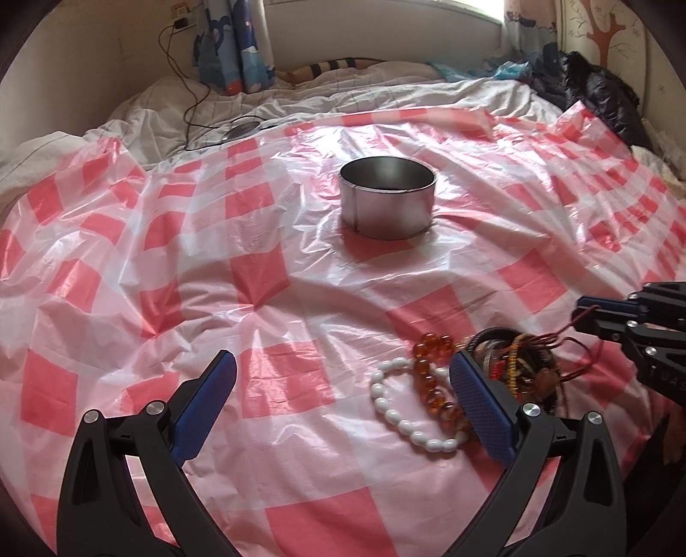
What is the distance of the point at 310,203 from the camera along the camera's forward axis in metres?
0.282

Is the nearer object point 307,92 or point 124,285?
point 124,285

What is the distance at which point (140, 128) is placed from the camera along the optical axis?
0.431 metres

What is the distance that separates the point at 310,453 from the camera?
120 millimetres

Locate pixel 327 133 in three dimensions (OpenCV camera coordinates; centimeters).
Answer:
(-2.3, -26.2, 42.4)

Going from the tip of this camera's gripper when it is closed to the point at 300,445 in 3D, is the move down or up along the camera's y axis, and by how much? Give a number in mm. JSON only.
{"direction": "down", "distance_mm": 57}

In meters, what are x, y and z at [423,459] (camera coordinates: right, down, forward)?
(0.045, 0.099, 0.114)

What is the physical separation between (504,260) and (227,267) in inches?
10.26

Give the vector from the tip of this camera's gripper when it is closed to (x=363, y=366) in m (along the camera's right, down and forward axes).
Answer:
(0.015, 0.023, 0.039)

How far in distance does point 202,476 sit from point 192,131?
2.584 feet

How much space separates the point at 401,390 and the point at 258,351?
4.09 inches

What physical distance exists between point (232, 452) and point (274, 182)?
0.951 ft

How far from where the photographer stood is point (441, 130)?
0.435m

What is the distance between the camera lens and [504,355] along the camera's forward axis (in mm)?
141

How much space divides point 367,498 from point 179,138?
0.825 metres

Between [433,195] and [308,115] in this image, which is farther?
[308,115]

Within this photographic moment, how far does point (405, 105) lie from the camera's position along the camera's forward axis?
1.928ft

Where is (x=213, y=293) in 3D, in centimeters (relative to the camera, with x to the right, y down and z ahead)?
(-11.5, 1.3, 22.0)

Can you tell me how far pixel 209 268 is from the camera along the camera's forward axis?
0.230 meters

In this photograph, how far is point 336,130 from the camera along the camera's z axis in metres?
0.429

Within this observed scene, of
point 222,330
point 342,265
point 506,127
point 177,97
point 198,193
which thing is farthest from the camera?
point 177,97

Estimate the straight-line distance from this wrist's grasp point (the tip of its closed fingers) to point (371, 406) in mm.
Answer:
48

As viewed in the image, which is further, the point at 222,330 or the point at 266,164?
the point at 266,164

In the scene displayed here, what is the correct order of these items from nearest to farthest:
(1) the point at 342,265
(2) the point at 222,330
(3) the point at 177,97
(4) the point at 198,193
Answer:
1. (2) the point at 222,330
2. (1) the point at 342,265
3. (4) the point at 198,193
4. (3) the point at 177,97

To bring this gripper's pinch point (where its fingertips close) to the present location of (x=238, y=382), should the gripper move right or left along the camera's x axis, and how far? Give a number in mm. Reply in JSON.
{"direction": "left", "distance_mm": 68}

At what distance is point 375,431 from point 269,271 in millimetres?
160

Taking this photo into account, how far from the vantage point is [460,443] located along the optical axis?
0.119 meters
